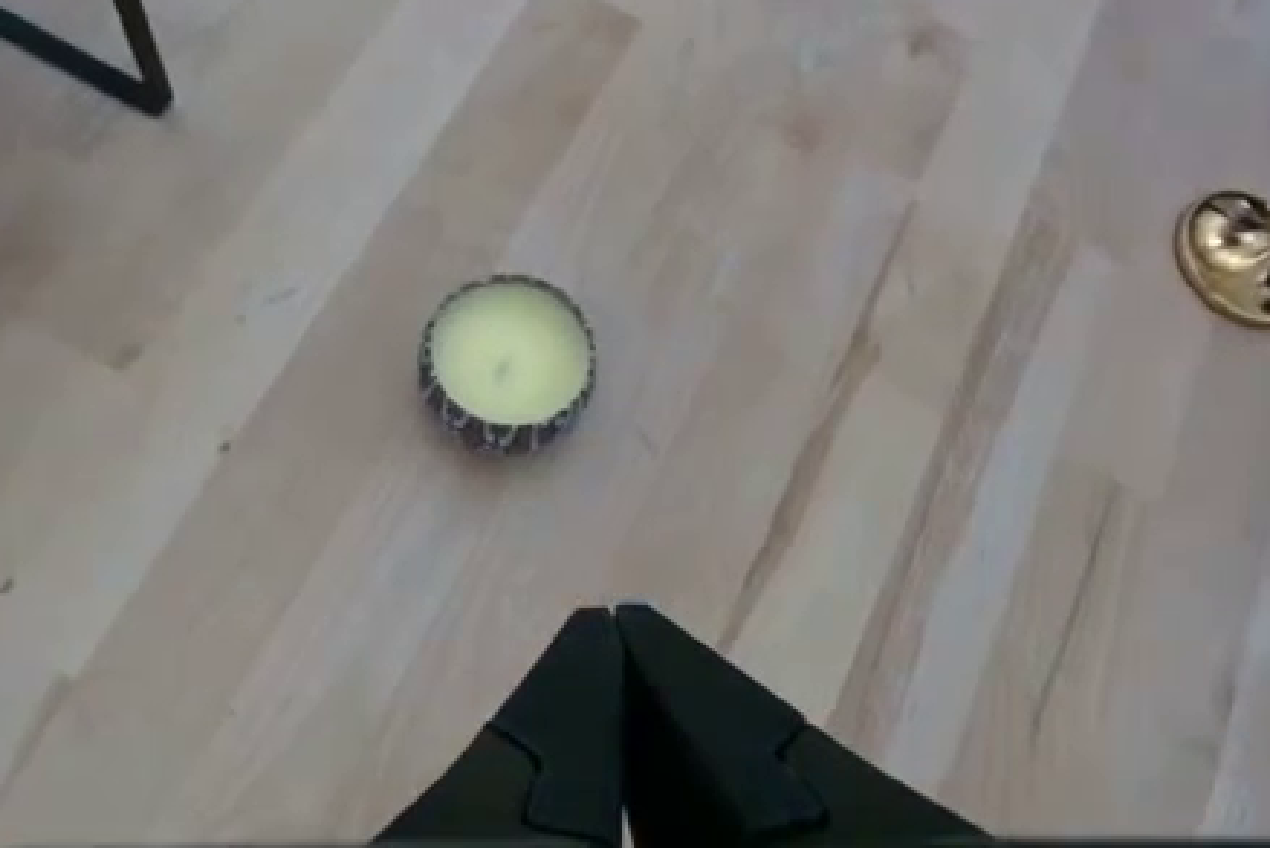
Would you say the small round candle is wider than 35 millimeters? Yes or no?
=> yes
